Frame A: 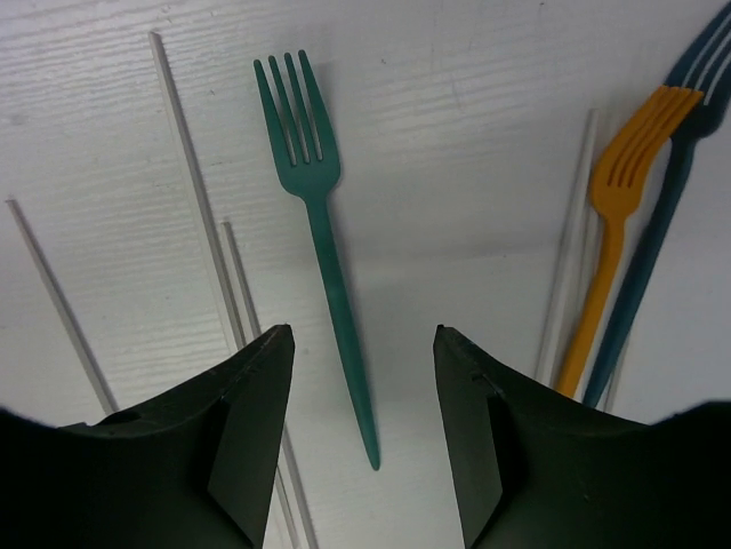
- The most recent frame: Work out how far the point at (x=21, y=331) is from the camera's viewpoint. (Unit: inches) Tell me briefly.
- Depth: 7.1 inches.
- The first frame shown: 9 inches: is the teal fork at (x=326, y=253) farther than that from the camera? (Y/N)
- N
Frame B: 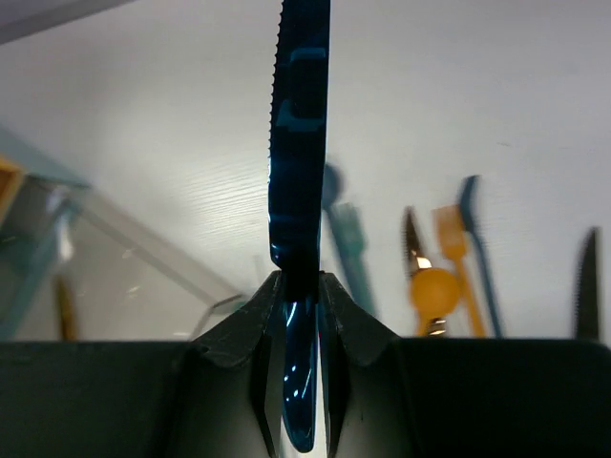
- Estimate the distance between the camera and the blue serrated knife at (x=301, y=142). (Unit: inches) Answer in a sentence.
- I'd say 5.1 inches.
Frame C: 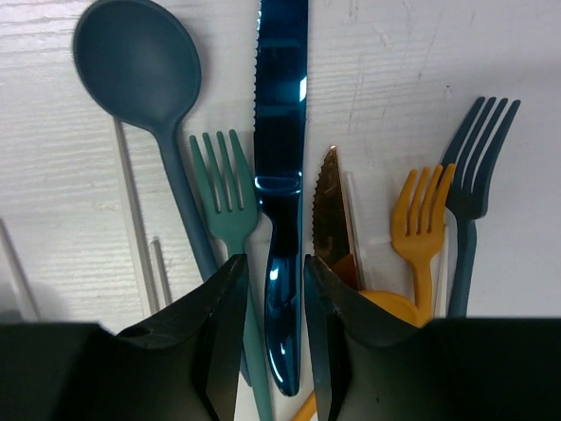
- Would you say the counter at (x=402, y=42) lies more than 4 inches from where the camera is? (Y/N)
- Y
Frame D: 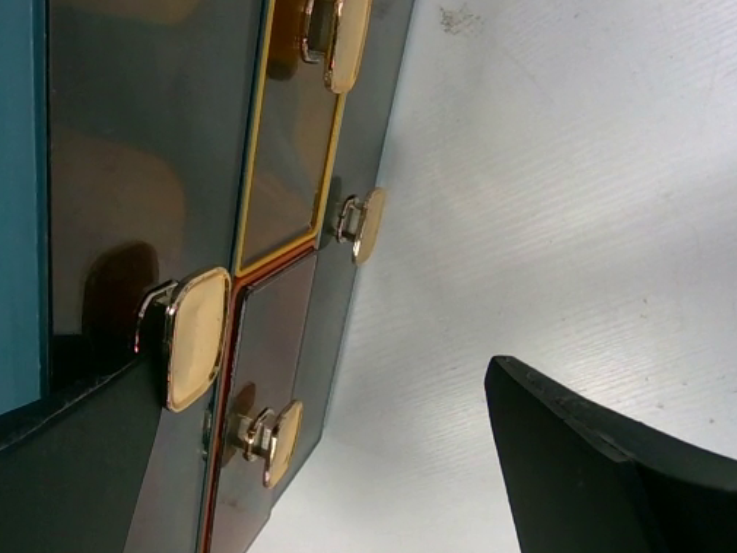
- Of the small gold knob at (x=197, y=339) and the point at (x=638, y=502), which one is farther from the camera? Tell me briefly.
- The small gold knob at (x=197, y=339).
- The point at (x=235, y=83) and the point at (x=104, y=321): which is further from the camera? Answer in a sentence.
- The point at (x=235, y=83) is further.
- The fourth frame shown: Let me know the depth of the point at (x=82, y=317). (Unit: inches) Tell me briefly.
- About 4.7 inches.
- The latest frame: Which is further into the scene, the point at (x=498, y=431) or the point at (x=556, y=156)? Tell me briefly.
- the point at (x=556, y=156)
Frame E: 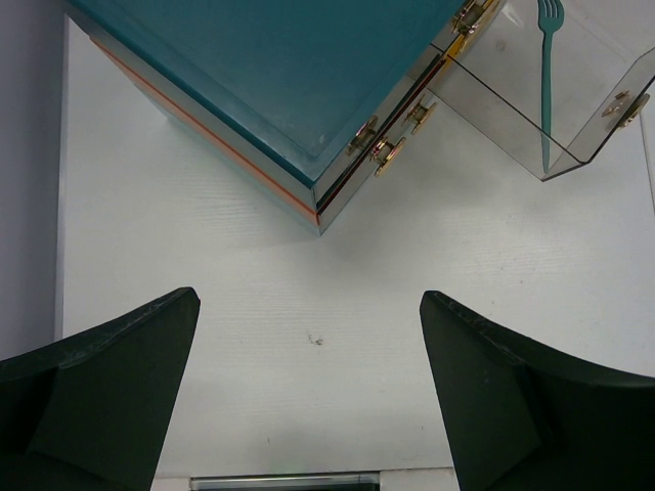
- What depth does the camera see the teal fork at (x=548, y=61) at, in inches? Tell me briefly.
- 18.2 inches or so.
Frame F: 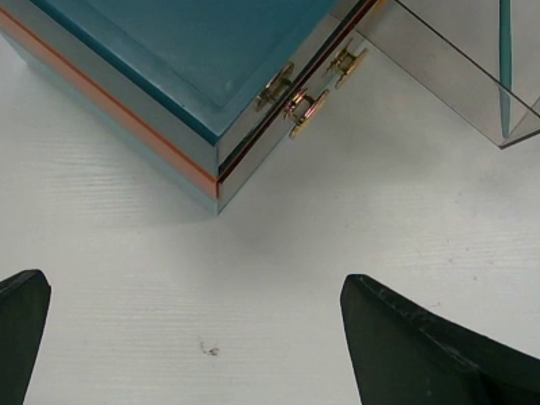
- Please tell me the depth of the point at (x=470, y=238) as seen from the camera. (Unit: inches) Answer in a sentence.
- I'd estimate 18.6 inches.
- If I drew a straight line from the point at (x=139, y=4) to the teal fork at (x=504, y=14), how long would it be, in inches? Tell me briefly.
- Roughly 15.8 inches.
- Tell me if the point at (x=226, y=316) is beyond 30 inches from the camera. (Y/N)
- N
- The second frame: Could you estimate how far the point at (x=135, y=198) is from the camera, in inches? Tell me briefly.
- Roughly 16.0 inches from the viewpoint.
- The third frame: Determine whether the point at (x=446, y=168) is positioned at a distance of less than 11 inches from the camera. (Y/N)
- Y
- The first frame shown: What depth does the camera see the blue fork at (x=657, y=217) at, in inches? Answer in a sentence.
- The blue fork at (x=657, y=217) sits about 6.9 inches away.
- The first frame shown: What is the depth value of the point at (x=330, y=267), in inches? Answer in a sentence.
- It's roughly 6.9 inches from the lens.
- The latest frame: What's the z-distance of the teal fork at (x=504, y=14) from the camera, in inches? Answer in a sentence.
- It's 20.3 inches away.
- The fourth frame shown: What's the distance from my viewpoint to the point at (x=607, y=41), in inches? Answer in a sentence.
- I'd estimate 10.6 inches.
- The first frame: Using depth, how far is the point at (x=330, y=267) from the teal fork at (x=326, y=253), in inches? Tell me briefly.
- approx 0.2 inches
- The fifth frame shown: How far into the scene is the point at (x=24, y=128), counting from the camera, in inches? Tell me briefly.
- Looks like 17.3 inches.
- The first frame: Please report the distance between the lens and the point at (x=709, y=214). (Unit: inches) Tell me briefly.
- Maybe 7.0 inches.
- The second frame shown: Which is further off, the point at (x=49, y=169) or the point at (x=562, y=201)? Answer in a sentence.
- It would be the point at (x=49, y=169).
